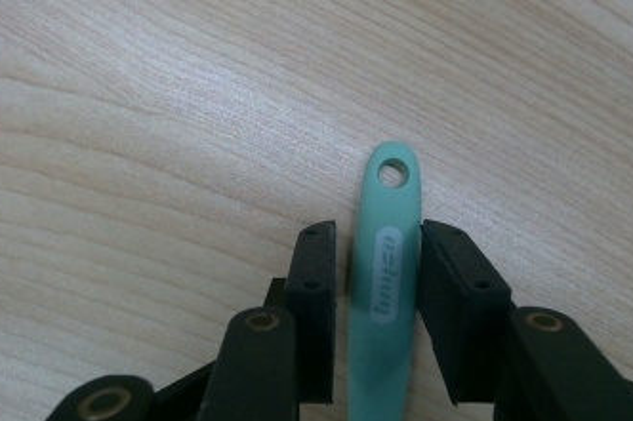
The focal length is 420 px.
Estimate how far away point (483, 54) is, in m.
0.115
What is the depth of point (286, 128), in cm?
11.4
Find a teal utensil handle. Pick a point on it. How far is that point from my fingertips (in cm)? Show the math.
Where the fingertips would meet: at (377, 252), depth ≈ 11.2 cm
Teal utensil handle: at (389, 286), depth ≈ 9.0 cm
Ahead = object depth - fingertip depth = 9.0 - 11.2 = -2.2 cm
Right of the fingertips ≈ 0.1 cm
Down from the fingertips ≈ 0.6 cm
Total distance = √(ahead² + right² + down²) = √((-2.2)² + 0.1² + 0.6²) = 2.3 cm
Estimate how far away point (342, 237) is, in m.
0.109
